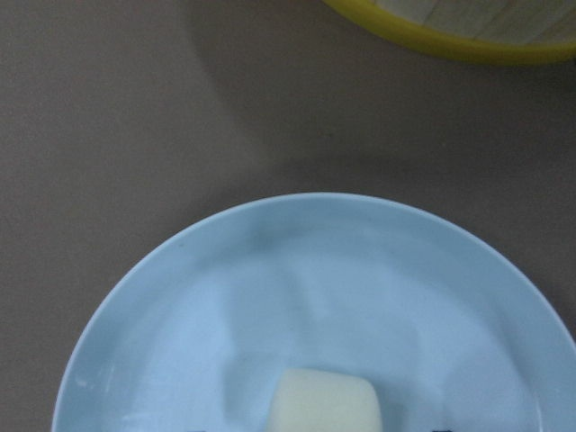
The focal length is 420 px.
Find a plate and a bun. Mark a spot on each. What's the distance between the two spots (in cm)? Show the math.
Plate: pixel (298, 296), depth ≈ 15.6 cm
Bun: pixel (325, 403), depth ≈ 12.7 cm
Offset in the image plane ≈ 2.8 cm
Depth offset = 15.6 - 12.7 = 2.9 cm
Distance = √(offset in the image plane² + depth offset²) = √(2.8² + 2.9²) = 4.0 cm
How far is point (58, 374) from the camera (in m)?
0.164
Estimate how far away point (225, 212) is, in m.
0.139
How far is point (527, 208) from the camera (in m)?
0.156
